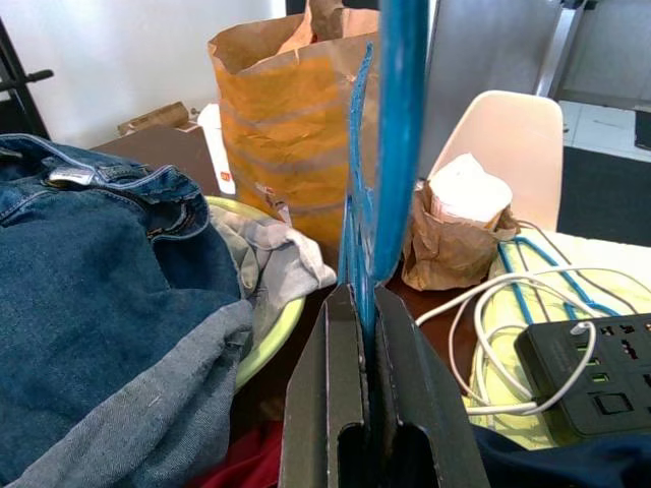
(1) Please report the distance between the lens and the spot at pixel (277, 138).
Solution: About 380 mm
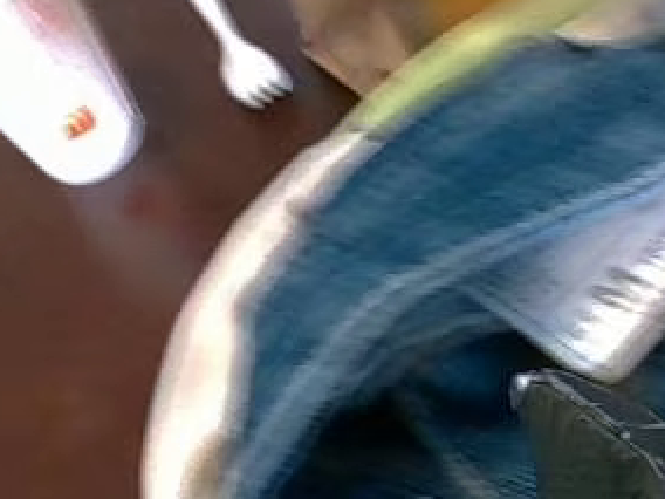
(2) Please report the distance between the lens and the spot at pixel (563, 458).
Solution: About 107 mm
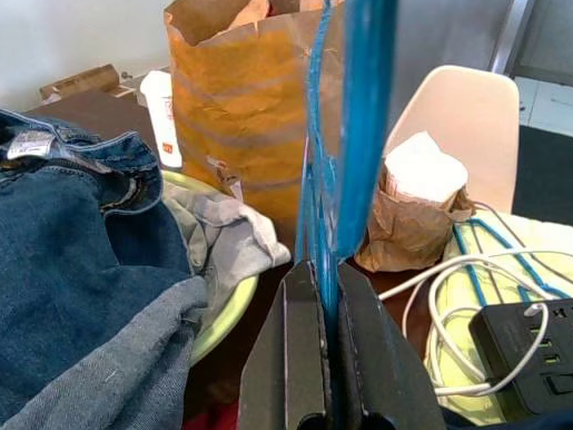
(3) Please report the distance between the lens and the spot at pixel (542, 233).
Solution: About 540 mm
